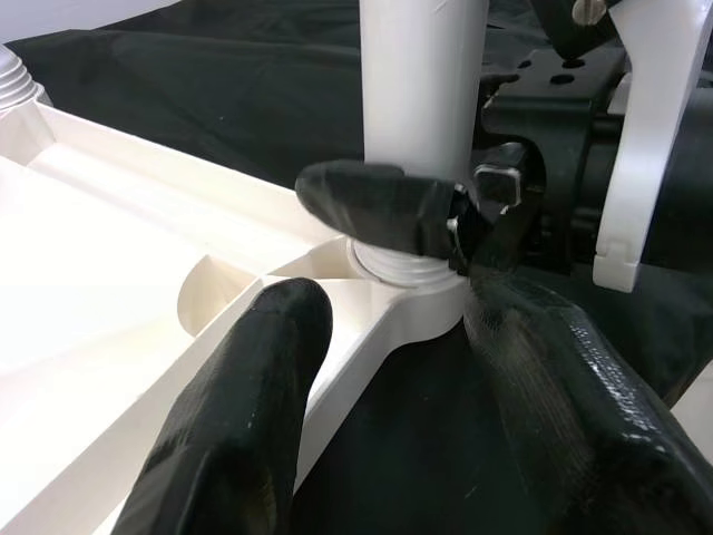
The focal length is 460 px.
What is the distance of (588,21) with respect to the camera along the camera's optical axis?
0.317ft

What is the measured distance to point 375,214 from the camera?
134 mm

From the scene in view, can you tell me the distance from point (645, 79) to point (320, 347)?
83 millimetres

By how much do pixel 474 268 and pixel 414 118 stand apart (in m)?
0.048

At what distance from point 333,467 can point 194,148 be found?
0.272 m

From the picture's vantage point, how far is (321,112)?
1.221 ft

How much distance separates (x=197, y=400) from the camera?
0.203 feet

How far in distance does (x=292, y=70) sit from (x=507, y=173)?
374mm

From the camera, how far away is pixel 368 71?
5.42 inches

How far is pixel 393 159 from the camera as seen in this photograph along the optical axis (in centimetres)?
14.3

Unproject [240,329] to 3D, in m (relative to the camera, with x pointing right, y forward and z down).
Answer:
(-0.020, 0.077, 0.011)

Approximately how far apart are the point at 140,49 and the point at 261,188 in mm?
336

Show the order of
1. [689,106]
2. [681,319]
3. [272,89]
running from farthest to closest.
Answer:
[272,89]
[681,319]
[689,106]

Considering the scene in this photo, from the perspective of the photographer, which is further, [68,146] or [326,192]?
[68,146]

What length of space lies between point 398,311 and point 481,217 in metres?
0.061

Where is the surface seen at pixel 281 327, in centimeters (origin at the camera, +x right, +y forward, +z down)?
(-1.3, 7.5, 1.0)

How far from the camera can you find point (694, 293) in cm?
22.1

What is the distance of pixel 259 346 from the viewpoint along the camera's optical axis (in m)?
0.069

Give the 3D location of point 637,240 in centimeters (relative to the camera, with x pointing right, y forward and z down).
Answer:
(6.5, 10.5, -0.6)

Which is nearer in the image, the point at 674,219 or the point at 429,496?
the point at 674,219

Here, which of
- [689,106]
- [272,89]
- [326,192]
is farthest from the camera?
[272,89]

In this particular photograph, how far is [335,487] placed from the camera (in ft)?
0.549

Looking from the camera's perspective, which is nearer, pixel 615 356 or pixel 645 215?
pixel 615 356
